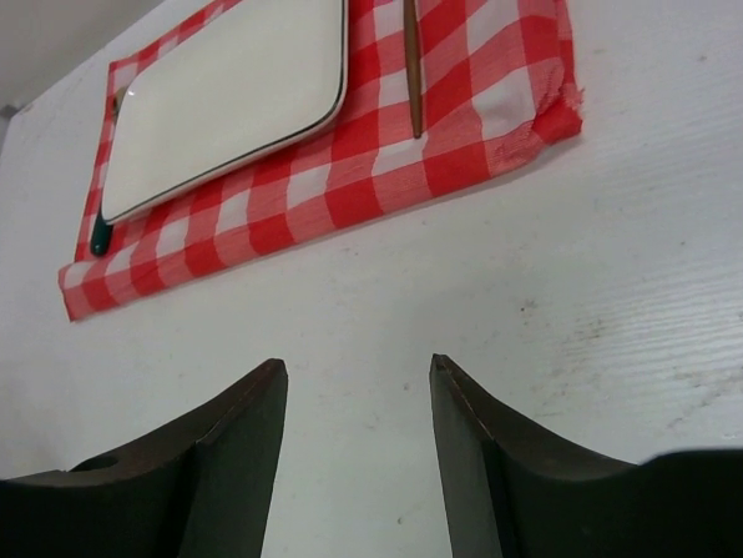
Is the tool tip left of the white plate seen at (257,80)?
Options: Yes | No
No
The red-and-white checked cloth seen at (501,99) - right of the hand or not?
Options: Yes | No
Yes
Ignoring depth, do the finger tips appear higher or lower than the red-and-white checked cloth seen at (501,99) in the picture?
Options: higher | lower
lower
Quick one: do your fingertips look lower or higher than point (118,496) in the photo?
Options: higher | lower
higher
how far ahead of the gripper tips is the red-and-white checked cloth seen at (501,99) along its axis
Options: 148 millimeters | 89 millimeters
148 millimeters
